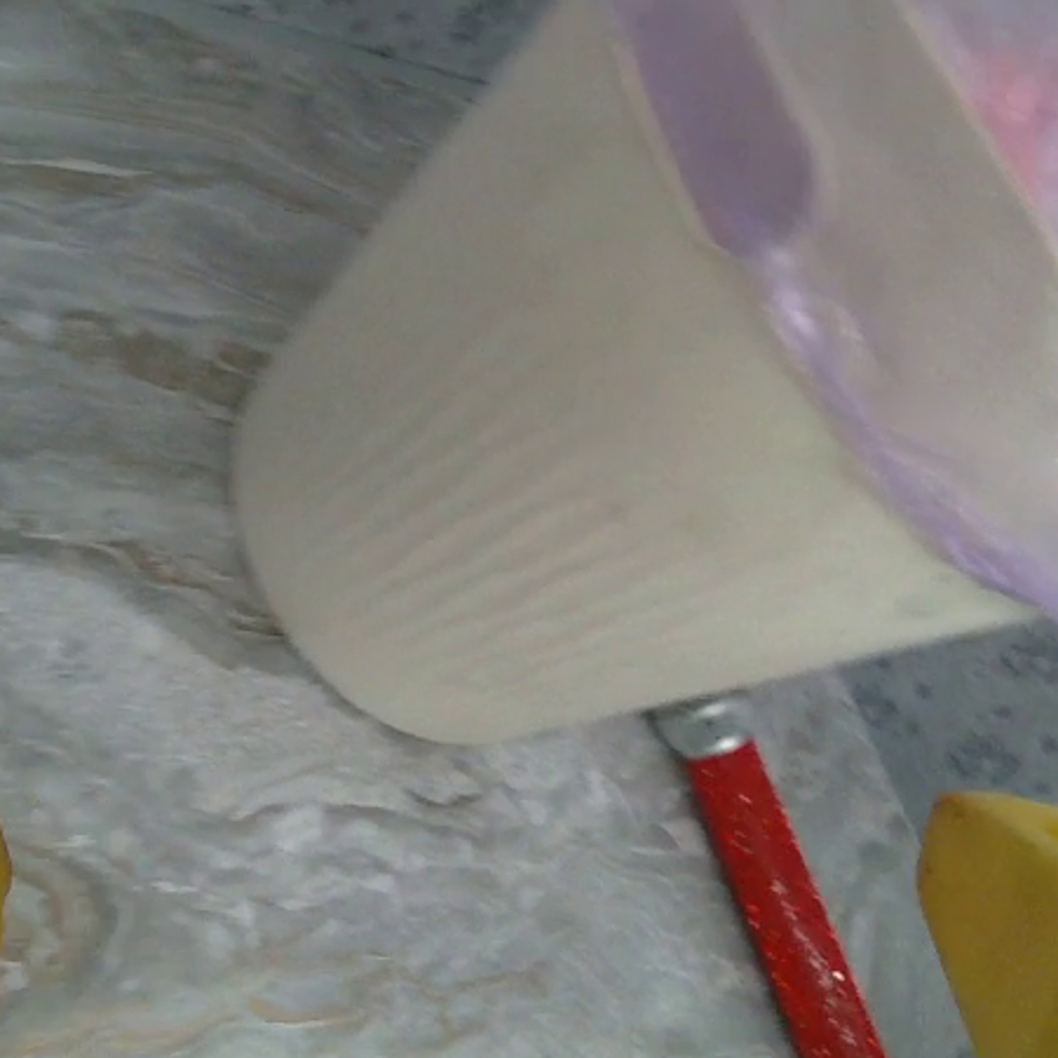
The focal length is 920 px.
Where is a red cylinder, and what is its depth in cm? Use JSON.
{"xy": [775, 901], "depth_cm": 46.3}
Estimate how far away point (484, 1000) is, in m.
0.37
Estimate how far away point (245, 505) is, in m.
0.38
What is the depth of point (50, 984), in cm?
28.0
